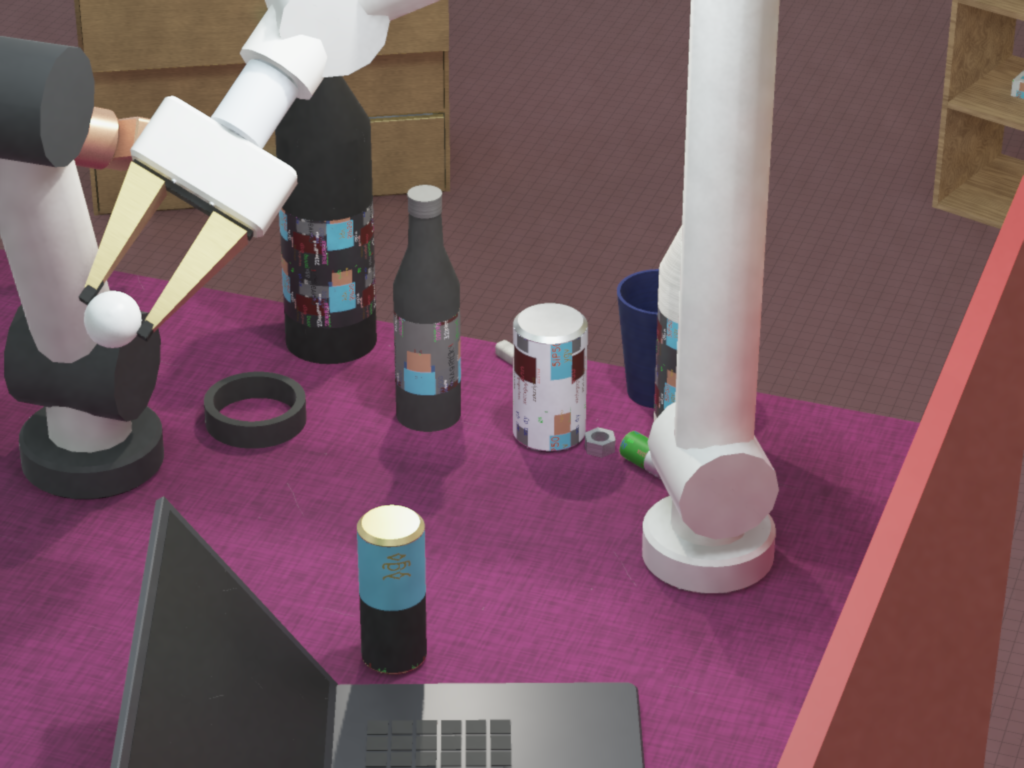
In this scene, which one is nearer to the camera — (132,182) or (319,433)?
(132,182)

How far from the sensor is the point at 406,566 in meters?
2.093

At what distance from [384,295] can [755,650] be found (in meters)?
1.838

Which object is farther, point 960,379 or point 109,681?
point 109,681

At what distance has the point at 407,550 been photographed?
2.085m

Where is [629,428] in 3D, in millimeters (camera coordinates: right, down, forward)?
(108, 41, 2455)

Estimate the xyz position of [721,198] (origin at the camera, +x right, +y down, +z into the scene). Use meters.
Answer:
(0.161, -0.143, 2.065)

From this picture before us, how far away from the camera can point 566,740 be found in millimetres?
2065

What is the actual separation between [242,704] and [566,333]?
54.6 centimetres

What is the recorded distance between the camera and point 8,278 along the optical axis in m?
2.683

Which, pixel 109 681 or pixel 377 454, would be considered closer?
pixel 109 681

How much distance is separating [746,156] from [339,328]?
1.976ft

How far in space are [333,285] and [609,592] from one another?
44.6 cm

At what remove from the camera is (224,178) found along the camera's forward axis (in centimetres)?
203.8

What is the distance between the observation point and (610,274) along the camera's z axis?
3.995 m

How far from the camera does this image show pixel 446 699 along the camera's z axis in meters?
2.106

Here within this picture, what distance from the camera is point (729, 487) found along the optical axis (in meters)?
2.194

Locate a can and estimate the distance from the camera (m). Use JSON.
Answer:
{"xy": [392, 589], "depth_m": 2.101}
